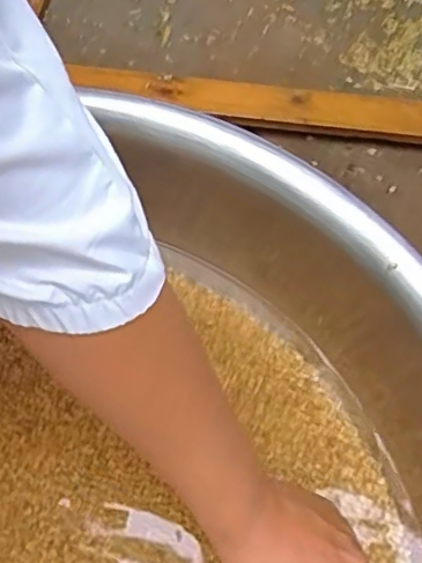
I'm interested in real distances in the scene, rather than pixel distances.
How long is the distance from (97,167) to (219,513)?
216 mm

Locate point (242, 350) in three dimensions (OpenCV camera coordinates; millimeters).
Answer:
(24, 54, 537)

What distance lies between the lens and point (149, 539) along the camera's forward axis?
0.479 m

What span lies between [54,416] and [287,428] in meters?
0.178

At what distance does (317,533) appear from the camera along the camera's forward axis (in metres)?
0.406

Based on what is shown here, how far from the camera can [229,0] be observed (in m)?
0.802

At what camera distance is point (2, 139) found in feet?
0.726

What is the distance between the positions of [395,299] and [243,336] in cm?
14.0

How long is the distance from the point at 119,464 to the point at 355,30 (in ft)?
1.922

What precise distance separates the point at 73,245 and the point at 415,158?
548mm

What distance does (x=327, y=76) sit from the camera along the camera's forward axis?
2.466 ft

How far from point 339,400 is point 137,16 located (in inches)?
20.21

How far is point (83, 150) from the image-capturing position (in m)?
0.244

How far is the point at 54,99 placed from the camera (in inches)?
9.29

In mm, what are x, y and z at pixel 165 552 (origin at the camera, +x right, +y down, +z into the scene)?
(-33, 186, 476)

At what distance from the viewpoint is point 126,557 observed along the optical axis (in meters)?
0.473

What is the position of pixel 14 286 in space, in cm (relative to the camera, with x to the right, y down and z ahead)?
(-7.9, 0.1, 25.7)

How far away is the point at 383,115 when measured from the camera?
68.1 cm
